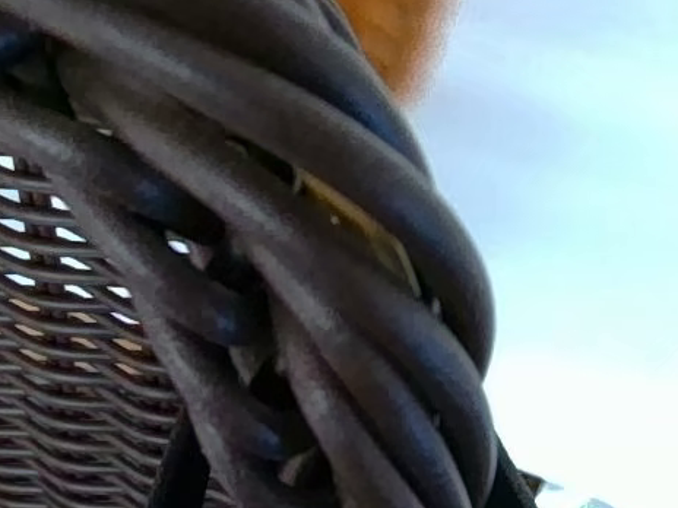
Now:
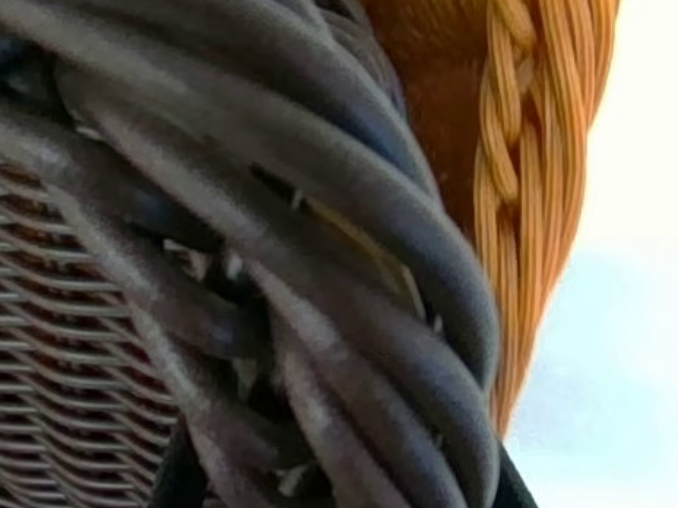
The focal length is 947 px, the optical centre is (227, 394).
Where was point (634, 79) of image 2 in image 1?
out of view
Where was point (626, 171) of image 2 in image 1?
out of view
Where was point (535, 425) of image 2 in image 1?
out of view
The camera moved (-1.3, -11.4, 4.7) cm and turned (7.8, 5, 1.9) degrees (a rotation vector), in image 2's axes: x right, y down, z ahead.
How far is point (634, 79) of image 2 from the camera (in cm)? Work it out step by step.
Match in image 1: out of view, so can't triangulate
Depth ≈ 22.6 cm
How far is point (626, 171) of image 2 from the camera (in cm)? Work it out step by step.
Match in image 1: out of view, so can't triangulate
Depth ≈ 23.4 cm
